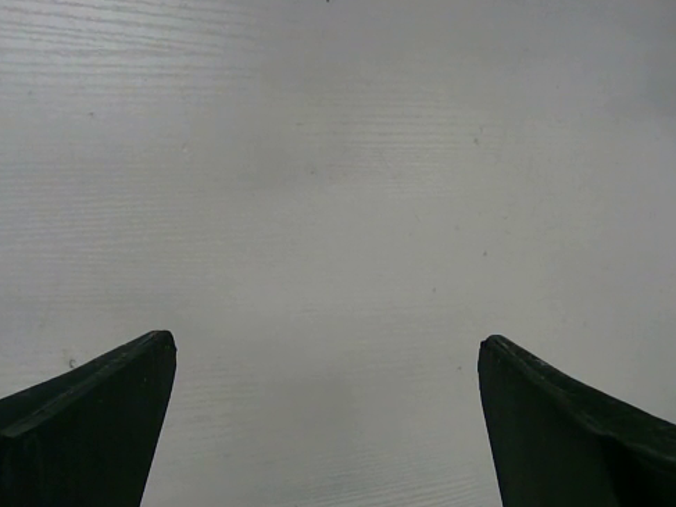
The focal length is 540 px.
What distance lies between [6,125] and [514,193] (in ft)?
0.90

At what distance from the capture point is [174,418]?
0.29m

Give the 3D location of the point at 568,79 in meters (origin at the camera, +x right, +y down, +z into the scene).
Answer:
(0.141, -0.106, 0.334)

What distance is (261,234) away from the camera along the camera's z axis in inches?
11.54

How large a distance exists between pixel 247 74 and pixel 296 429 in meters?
0.20

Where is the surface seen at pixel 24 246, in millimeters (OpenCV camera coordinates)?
(-152, -3, 262)

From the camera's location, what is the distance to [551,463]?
0.309 feet

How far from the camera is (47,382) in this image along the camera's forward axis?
0.337ft

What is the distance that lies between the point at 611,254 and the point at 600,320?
0.04m

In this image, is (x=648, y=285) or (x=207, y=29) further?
(x=648, y=285)

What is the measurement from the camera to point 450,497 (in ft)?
1.14

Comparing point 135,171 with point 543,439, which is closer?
point 543,439

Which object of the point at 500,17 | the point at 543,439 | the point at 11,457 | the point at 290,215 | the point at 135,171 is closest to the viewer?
the point at 11,457

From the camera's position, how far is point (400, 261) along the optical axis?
0.32m

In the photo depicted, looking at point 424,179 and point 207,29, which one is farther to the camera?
point 424,179

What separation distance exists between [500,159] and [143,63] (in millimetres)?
204

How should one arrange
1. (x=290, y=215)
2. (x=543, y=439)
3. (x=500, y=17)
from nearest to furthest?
(x=543, y=439), (x=290, y=215), (x=500, y=17)

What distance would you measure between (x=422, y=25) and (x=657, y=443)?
0.28 m

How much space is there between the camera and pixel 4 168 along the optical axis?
0.26 meters

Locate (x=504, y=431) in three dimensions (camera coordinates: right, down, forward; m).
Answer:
(0.038, 0.041, 0.122)

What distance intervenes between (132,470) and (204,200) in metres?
0.18

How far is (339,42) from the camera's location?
29.3 centimetres

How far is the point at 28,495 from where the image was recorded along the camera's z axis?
8.0cm
